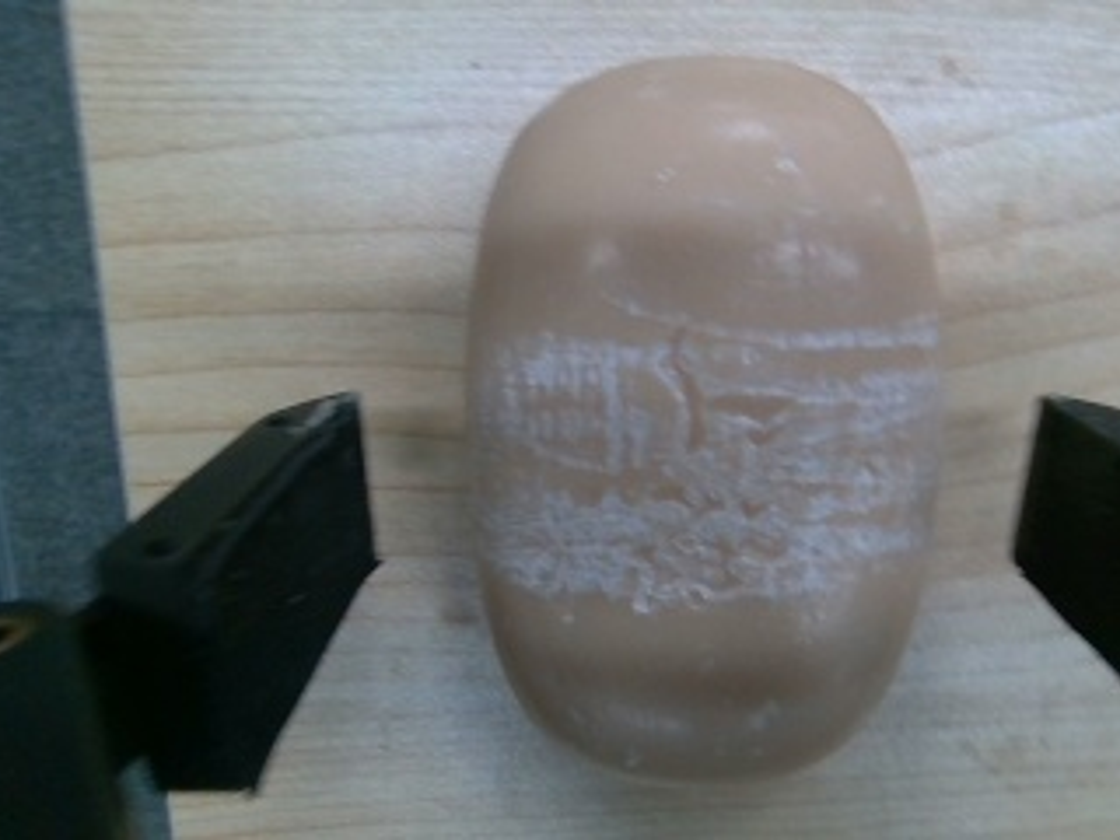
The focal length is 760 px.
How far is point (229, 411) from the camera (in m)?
0.110
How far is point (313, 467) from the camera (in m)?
0.079
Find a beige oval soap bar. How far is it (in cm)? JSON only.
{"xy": [705, 379], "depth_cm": 8.0}
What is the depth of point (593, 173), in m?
0.081
